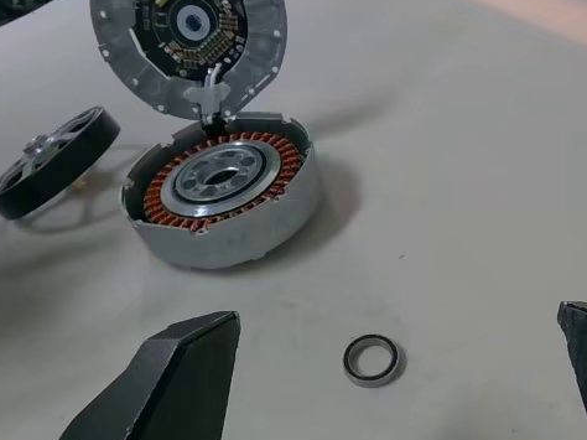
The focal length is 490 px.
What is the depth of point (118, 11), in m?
0.229
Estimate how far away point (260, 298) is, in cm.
21.4
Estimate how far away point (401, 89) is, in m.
0.309
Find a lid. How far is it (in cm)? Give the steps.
Pixel: (193, 41)
Endpoints: (99, 45), (285, 45)
Apparent size = 285 - 99 = 186 px
Actual size ≈ 9.0 cm
Depth = focal length · actual size / apparent size = 490 · 9.0 / 186 = 23.7 cm
